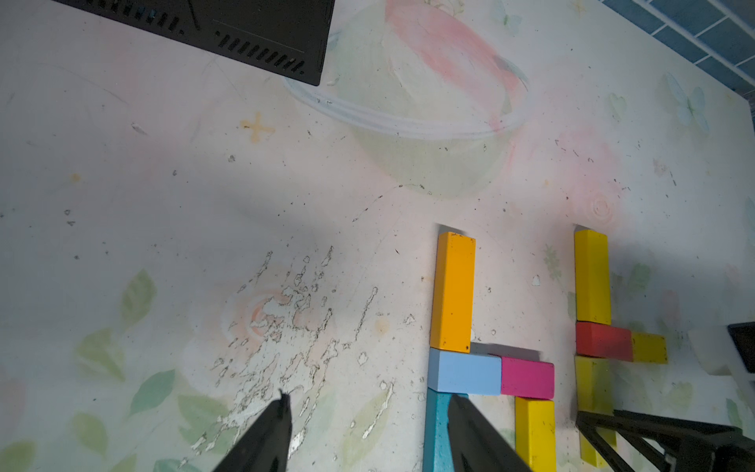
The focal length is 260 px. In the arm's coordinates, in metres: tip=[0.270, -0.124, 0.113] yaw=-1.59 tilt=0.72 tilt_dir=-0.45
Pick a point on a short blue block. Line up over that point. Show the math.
Short blue block: at (460, 372)
Spot straight below the gripper: (322, 346)
Offset right in the image ≈ 0.104 m
Offset up in the image ≈ -0.022 m
Image right, in the arm's axes = (cos(yaw), sin(yaw)) = (cos(-1.59), sin(-1.59)) = (-0.019, -1.000)
Image up, in the arm's axes = (-sin(yaw), cos(yaw)) = (1.000, -0.019)
Move = offset right * image right + offset up * image up = 0.104 * (-0.019, -1.000) + (-0.022) * (1.000, -0.019) = (-0.024, -0.104) m
Goal = tip + move = (0.270, -0.124) + (-0.024, -0.104) = (0.246, -0.228) m
Distance to move = sqrt((-0.024)^2 + (-0.104)^2) = 0.107 m
Lined up before the move (within 0.02 m)? 0.107 >= 0.02, so no
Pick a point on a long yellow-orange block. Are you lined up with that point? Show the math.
Long yellow-orange block: at (536, 412)
Spot straight below the gripper: (322, 346)
Offset right in the image ≈ 0.179 m
Offset up in the image ≈ -0.059 m
Image right, in the arm's axes = (cos(yaw), sin(yaw)) = (cos(-1.59), sin(-1.59)) = (-0.019, -1.000)
Image up, in the arm's axes = (-sin(yaw), cos(yaw)) = (1.000, -0.019)
Move = offset right * image right + offset up * image up = 0.179 * (-0.019, -1.000) + (-0.059) * (1.000, -0.019) = (-0.062, -0.178) m
Goal = tip + move = (0.270, -0.124) + (-0.062, -0.178) = (0.208, -0.302) m
Distance to move = sqrt((-0.062)^2 + (-0.178)^2) = 0.188 m
Lined up (within 0.02 m)? 0.188 >= 0.02, so no
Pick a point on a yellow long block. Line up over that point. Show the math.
Yellow long block: at (454, 264)
Spot straight below the gripper: (322, 346)
Offset right in the image ≈ 0.103 m
Offset up in the image ≈ 0.057 m
Image right, in the arm's axes = (cos(yaw), sin(yaw)) = (cos(-1.59), sin(-1.59)) = (-0.019, -1.000)
Image up, in the arm's axes = (-sin(yaw), cos(yaw)) = (1.000, -0.019)
Move = offset right * image right + offset up * image up = 0.103 * (-0.019, -1.000) + 0.057 * (1.000, -0.019) = (0.055, -0.104) m
Goal = tip + move = (0.270, -0.124) + (0.055, -0.104) = (0.325, -0.228) m
Distance to move = sqrt(0.055^2 + (-0.104)^2) = 0.118 m
Lined up before the move (within 0.02 m)? 0.118 >= 0.02, so no
